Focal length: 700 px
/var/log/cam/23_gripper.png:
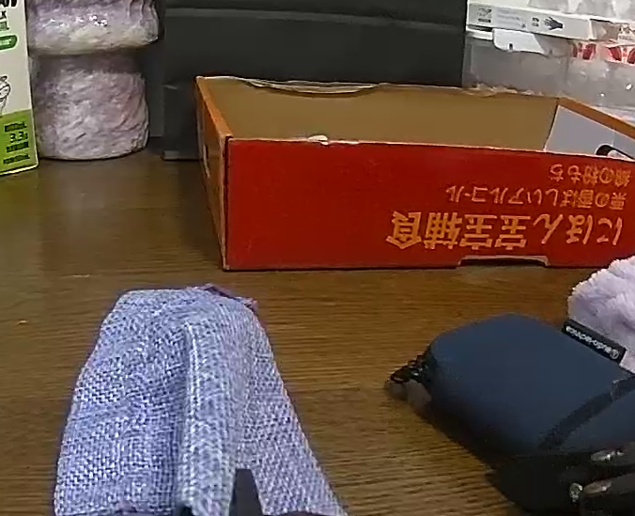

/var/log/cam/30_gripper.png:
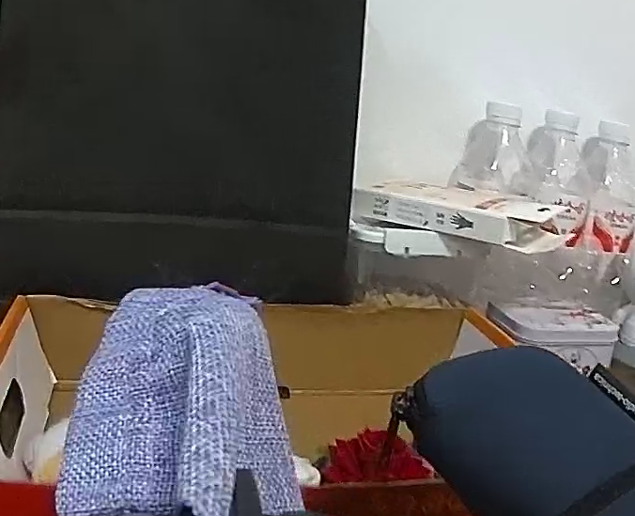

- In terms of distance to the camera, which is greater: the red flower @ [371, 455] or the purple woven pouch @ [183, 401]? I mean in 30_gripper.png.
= red flower
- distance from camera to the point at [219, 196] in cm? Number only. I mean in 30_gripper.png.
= 48.0
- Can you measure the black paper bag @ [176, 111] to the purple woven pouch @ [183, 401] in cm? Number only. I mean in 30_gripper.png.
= 34.0
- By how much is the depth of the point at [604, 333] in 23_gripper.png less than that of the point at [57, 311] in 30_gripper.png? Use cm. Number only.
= 16.9
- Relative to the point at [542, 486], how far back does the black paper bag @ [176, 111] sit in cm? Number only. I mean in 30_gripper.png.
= 29.3
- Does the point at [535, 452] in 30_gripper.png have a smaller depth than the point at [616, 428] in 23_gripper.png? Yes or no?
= yes
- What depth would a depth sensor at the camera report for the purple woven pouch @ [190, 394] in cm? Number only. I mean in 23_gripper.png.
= 15.3
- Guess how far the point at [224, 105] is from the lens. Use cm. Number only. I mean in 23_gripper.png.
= 55.2
